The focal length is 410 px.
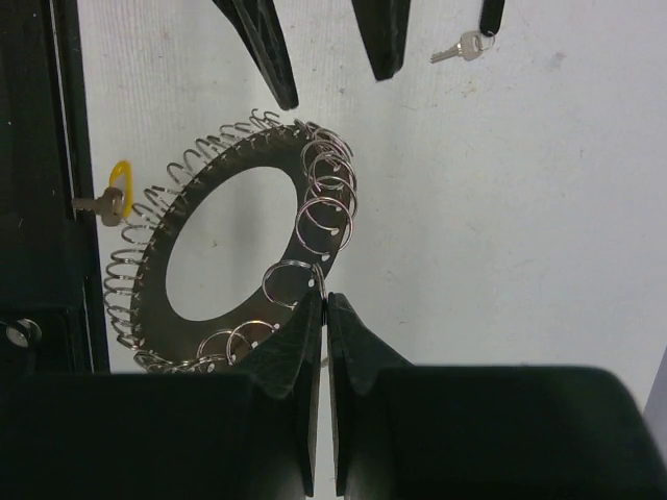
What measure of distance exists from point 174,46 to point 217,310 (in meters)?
0.250

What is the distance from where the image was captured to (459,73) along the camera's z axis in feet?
1.299

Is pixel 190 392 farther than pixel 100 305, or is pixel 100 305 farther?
pixel 100 305

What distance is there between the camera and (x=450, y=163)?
42.2 cm

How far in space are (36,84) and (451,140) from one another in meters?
0.376

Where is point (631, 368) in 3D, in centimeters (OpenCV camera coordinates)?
(41.1, 16.4, 55.6)

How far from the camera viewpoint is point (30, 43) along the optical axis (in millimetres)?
328

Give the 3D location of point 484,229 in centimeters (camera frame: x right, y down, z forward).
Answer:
(16.9, -2.1, 45.2)

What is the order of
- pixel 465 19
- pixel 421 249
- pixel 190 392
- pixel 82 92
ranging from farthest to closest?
pixel 421 249 → pixel 465 19 → pixel 82 92 → pixel 190 392

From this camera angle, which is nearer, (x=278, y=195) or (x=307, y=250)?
(x=307, y=250)

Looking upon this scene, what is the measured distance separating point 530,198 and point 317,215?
37.1cm

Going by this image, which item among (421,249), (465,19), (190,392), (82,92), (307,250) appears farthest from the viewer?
(421,249)

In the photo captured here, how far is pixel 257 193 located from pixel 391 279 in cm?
17.1

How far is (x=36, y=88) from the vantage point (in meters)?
0.338

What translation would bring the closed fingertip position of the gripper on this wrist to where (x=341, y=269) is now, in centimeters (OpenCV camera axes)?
(1.3, 0.3, 28.7)

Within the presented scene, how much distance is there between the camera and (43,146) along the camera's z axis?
0.351 meters

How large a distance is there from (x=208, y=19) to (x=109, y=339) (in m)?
0.319

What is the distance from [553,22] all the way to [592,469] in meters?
0.481

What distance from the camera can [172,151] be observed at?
371 millimetres

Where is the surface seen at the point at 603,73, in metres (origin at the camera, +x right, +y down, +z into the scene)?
(0.283, -0.182, 0.421)

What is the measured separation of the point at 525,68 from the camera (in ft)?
1.331

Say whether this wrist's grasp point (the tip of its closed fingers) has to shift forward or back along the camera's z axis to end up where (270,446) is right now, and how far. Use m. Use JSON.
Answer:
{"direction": "back", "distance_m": 0.096}

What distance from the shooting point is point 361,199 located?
41.7 cm

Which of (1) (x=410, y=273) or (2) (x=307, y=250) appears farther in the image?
(1) (x=410, y=273)

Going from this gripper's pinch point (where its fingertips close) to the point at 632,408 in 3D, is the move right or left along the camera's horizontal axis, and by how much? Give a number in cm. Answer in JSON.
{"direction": "right", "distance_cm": 2.7}

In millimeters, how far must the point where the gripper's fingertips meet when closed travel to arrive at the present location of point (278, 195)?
265

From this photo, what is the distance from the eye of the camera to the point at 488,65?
0.398 metres
